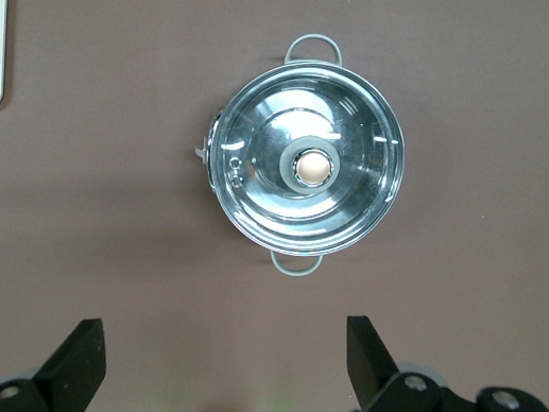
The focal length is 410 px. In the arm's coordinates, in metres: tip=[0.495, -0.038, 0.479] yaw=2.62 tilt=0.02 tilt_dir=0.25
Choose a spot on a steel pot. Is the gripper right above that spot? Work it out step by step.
Steel pot: at (306, 169)
Where the gripper would land: (245, 183)
Gap right in the picture ≈ 0.069 m
Gap up in the picture ≈ 0.026 m
Picture right, in the arm's axes = (cos(yaw), sin(yaw)) = (cos(2.62), sin(2.62)) = (-0.867, 0.498)
Picture up, in the arm's axes = (-sin(yaw), cos(yaw)) = (-0.498, -0.867)
Move = gap right · picture right + gap up · picture up = 0.069 · (-0.867, 0.498) + 0.026 · (-0.498, -0.867) = (-0.073, 0.012) m
New position = tip + move = (0.495, -0.038) + (-0.073, 0.012) = (0.422, -0.026) m
Length of the move = √((-0.073)² + 0.012²) = 0.074 m
Lined up (within 0.02 m)? 0.074 ≥ 0.02, so no
